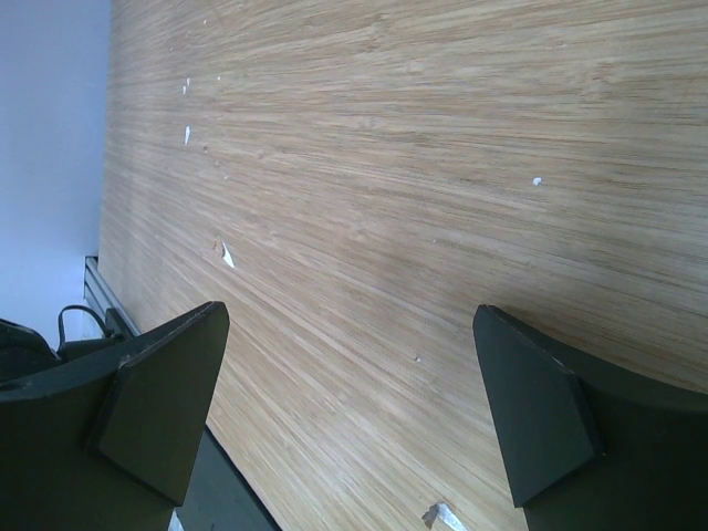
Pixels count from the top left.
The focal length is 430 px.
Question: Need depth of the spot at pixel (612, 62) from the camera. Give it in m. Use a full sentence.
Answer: The distance from the camera to the spot at pixel (612, 62) is 0.12 metres.

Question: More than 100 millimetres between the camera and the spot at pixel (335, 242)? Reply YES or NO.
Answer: YES

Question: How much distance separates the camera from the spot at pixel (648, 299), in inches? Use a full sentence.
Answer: The estimated depth of the spot at pixel (648, 299) from the camera is 4 inches.

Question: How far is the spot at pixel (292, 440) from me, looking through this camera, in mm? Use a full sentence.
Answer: Relative to the camera, the spot at pixel (292, 440) sits at a depth of 248 millimetres.

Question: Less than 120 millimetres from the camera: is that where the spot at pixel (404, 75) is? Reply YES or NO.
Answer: NO

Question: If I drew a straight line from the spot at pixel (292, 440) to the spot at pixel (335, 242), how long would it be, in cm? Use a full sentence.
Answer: Measured in 3D, the distance from the spot at pixel (292, 440) to the spot at pixel (335, 242) is 12 centimetres.

